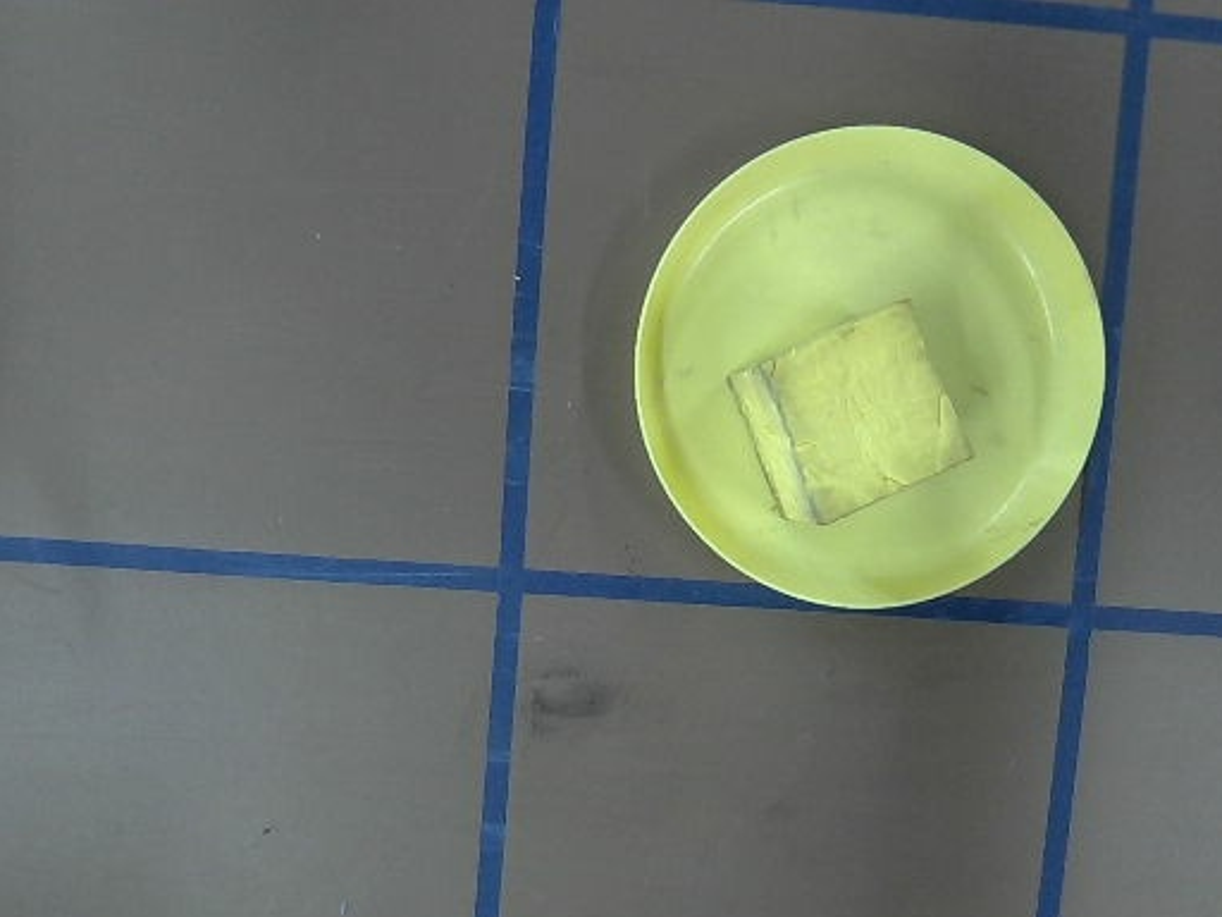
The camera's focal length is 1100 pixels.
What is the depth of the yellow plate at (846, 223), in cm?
42.6
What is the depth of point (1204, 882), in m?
0.477
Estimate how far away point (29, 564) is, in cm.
44.2
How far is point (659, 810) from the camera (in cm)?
46.3
